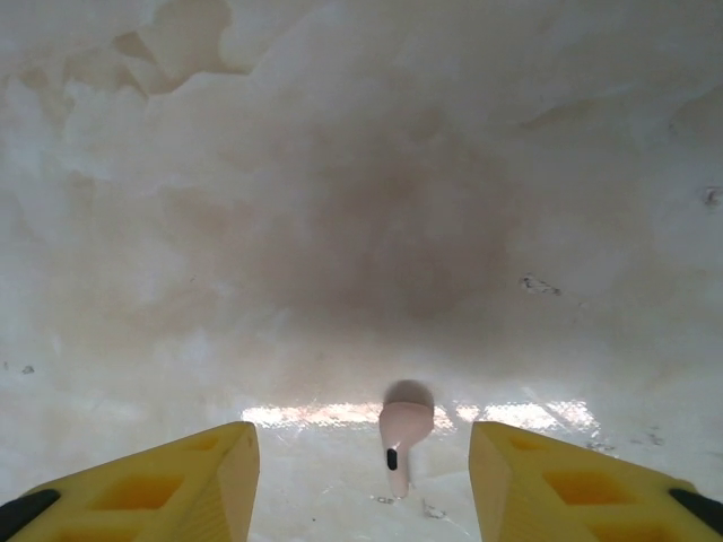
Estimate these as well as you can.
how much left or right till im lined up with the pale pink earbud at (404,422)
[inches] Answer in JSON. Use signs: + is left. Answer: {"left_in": -0.5}
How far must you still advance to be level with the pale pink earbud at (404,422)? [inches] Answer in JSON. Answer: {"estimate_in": 1.2}
